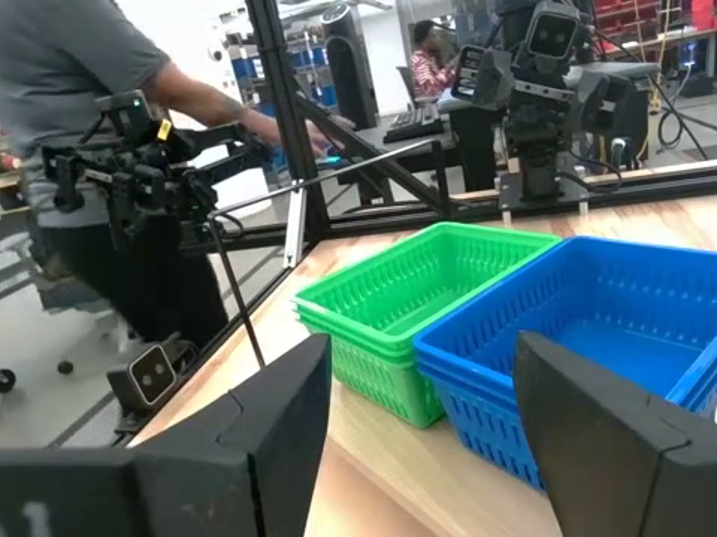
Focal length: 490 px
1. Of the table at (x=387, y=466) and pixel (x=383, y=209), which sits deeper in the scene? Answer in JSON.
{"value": "pixel (x=383, y=209)"}
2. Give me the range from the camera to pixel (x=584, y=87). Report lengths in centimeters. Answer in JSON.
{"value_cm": 53.0}
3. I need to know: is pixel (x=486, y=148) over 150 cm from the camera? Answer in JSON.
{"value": false}
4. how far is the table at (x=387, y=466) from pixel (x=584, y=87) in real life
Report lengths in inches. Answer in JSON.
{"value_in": 18.5}
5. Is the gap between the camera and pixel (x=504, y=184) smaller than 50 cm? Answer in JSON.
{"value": false}
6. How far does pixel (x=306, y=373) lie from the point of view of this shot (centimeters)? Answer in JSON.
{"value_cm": 8.4}
